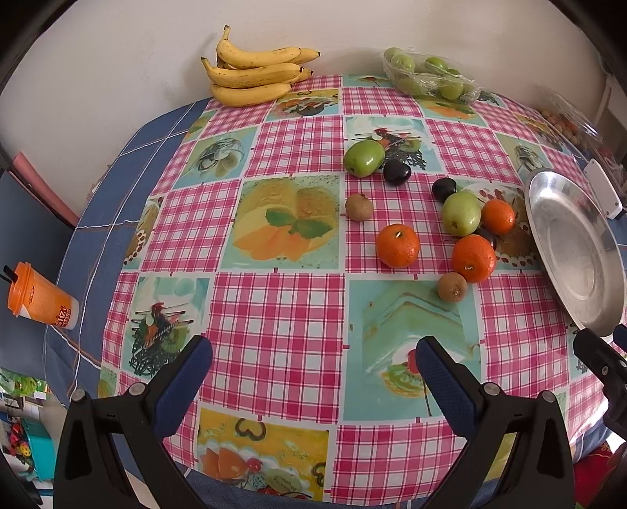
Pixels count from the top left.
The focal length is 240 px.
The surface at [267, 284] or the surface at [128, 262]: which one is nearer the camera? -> The surface at [267, 284]
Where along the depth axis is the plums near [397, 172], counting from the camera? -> Around 0.220 metres
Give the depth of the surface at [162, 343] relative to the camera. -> Around 0.203 metres
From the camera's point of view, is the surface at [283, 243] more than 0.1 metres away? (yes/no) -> Yes
